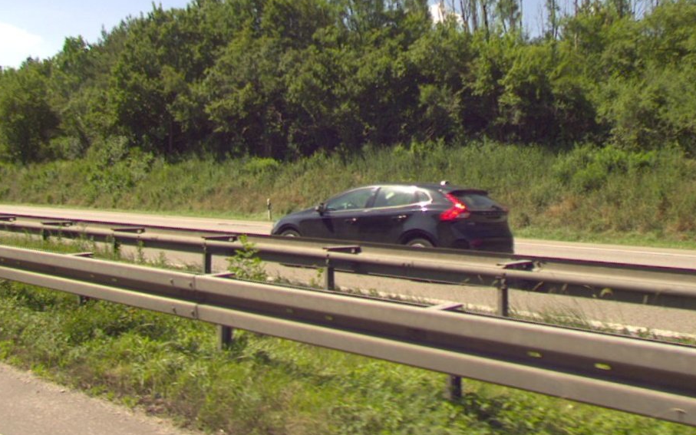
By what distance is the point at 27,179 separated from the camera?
2267 inches

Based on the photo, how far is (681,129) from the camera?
91.8 feet

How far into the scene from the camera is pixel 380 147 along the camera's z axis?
39.7m

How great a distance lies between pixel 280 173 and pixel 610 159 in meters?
19.2

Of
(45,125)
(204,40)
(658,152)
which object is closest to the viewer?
(658,152)

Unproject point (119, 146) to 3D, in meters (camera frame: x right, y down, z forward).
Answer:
(-16.03, -4.82, 53.35)

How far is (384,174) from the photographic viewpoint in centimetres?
3588

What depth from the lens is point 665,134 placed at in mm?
30148

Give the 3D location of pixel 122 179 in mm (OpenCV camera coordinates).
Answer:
(-14696, -2419, 49737)

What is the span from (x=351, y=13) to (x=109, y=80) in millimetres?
24152

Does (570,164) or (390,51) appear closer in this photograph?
(570,164)

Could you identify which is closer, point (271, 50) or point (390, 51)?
point (390, 51)

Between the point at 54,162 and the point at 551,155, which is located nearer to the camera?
the point at 551,155

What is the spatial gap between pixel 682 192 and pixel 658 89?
560cm

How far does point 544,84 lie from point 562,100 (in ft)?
4.16

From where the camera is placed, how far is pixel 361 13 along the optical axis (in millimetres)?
45899

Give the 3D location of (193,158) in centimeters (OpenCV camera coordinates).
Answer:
(-1038, -389, 5127)

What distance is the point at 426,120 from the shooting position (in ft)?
128

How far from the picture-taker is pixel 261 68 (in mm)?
44994

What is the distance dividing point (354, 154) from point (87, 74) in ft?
118

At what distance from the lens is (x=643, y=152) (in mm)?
30563

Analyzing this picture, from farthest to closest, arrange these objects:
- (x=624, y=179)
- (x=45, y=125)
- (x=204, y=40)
(x=45, y=125), (x=204, y=40), (x=624, y=179)

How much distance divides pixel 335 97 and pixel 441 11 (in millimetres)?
16622
